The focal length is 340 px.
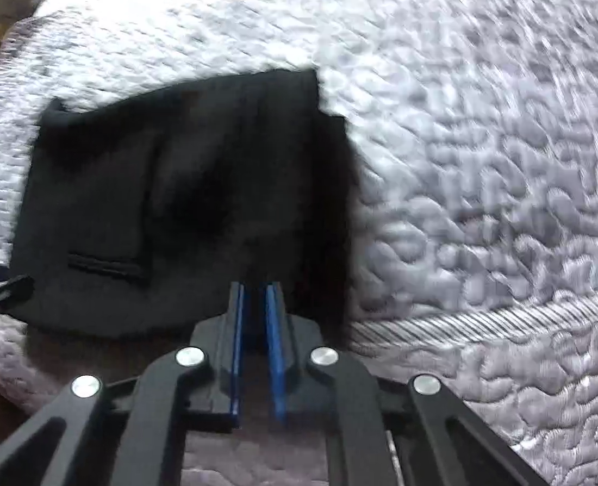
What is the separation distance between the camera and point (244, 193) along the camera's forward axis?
0.583ft

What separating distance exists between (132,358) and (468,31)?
1.215 ft

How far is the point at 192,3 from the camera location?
0.318 metres

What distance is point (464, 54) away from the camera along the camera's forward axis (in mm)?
206

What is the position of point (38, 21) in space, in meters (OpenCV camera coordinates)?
(-0.611, -0.527, 0.480)

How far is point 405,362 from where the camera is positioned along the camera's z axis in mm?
182

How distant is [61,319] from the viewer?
0.652 feet

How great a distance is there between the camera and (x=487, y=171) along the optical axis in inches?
7.43

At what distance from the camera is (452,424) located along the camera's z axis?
6.2cm

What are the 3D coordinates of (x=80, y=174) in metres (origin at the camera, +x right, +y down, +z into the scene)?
(-0.173, -0.053, 0.221)

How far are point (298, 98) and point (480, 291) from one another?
0.515 feet

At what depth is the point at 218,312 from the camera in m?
0.169

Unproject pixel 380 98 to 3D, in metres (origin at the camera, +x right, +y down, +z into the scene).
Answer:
(0.061, -0.101, 0.218)

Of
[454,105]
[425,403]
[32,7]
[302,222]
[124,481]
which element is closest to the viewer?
[124,481]

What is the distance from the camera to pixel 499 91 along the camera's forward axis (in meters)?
0.193

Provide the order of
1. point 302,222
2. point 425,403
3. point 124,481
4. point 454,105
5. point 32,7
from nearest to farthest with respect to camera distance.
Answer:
point 124,481, point 425,403, point 302,222, point 454,105, point 32,7

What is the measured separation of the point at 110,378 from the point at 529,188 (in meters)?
0.328

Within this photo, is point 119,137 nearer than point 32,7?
Yes

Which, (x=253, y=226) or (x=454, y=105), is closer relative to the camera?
(x=253, y=226)

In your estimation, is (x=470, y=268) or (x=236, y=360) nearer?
(x=236, y=360)

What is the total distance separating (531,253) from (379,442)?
0.591 feet

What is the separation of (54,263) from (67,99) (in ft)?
0.837

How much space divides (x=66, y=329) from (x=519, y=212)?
0.321 meters
